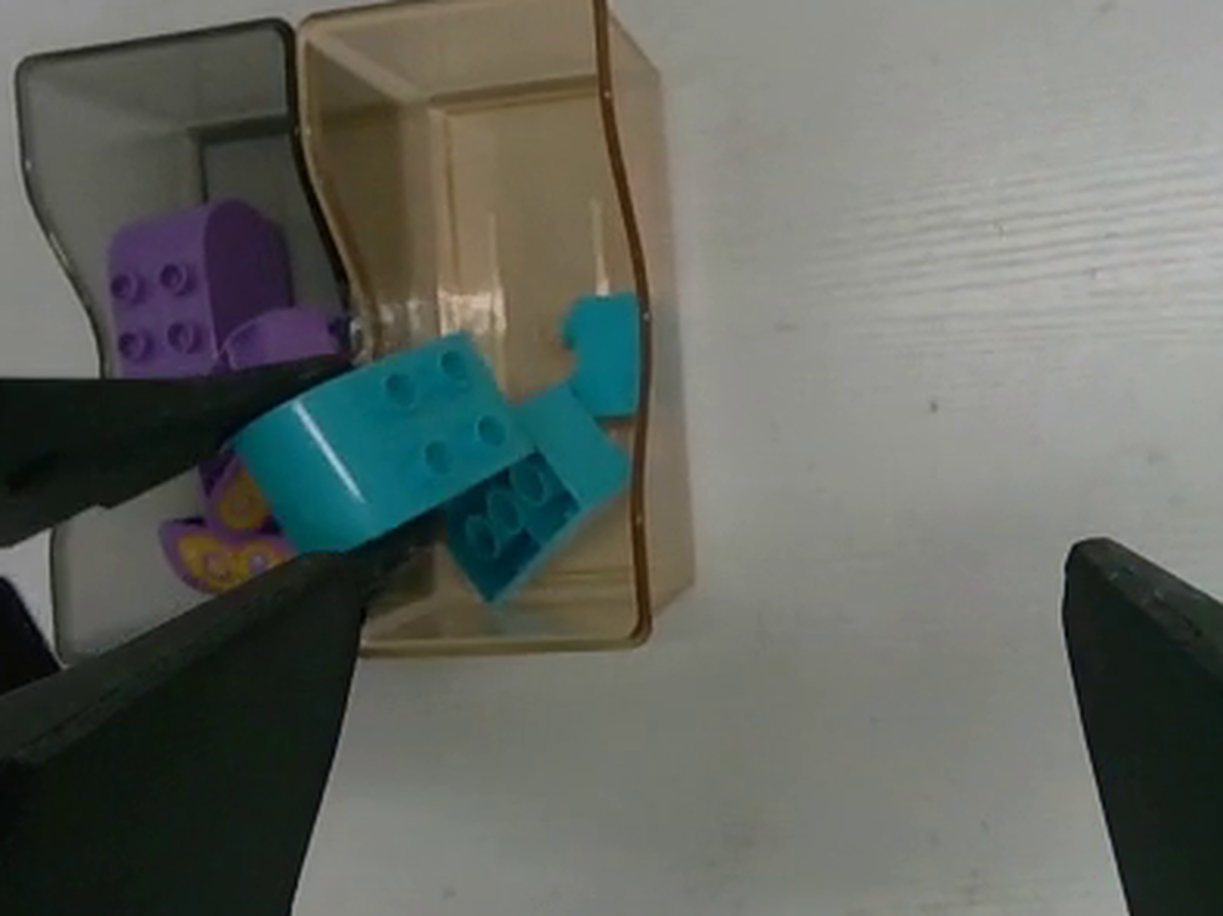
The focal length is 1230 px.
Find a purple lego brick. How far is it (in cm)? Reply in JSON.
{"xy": [197, 271], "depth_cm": 32.9}
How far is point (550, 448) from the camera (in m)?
0.302
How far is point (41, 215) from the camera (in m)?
0.318
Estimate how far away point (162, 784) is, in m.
0.101
